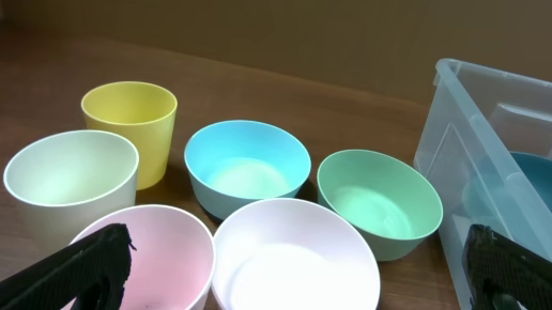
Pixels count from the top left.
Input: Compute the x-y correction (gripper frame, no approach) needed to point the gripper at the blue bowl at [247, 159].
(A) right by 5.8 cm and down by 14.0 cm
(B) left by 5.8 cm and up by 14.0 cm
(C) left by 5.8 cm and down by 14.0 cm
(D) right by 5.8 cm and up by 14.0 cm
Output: (C) left by 5.8 cm and down by 14.0 cm
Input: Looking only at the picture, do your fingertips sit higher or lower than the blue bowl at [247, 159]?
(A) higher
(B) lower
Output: (B) lower
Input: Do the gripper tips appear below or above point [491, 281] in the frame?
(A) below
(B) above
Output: (B) above
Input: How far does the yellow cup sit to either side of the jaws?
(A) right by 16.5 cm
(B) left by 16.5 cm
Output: (B) left by 16.5 cm
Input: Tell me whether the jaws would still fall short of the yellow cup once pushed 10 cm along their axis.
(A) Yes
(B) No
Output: (A) Yes
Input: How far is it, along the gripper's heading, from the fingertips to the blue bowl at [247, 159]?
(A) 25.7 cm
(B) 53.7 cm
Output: (A) 25.7 cm
